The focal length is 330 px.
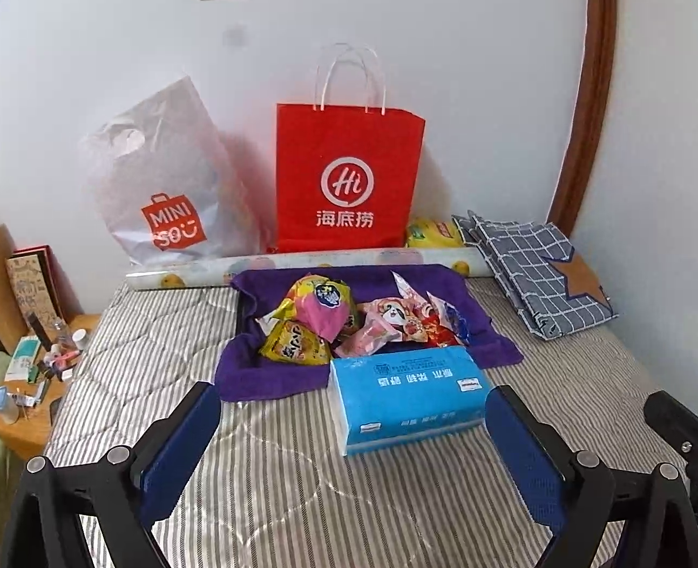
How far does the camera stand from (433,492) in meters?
0.266

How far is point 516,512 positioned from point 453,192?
0.619m

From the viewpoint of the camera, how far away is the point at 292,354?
36.8 cm

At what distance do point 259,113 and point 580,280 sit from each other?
69.9 cm

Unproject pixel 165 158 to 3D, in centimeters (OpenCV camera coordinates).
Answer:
(-25.2, -17.4, 38.4)

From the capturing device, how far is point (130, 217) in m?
0.444

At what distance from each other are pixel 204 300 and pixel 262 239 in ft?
0.525

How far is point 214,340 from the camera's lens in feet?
1.366

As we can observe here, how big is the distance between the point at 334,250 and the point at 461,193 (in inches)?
13.37

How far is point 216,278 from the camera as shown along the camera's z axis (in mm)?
494

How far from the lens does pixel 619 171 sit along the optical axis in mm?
534

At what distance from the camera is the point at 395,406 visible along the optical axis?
0.288 meters

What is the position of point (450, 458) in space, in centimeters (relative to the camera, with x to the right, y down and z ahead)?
(10.4, 17.9, 29.8)

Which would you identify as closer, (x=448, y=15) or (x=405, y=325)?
(x=405, y=325)

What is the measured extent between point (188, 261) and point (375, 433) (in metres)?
0.394

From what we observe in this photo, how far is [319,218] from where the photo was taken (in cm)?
55.2

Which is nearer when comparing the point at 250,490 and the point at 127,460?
the point at 127,460

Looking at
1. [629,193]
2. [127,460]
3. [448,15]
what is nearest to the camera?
[127,460]

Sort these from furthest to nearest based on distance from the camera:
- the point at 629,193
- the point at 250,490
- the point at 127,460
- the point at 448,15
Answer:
the point at 629,193
the point at 448,15
the point at 250,490
the point at 127,460

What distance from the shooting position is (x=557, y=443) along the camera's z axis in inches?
2.68

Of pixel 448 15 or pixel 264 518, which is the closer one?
pixel 264 518

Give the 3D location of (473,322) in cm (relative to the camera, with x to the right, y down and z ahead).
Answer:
(17.7, 5.5, 45.0)

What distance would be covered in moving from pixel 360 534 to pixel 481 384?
0.625ft
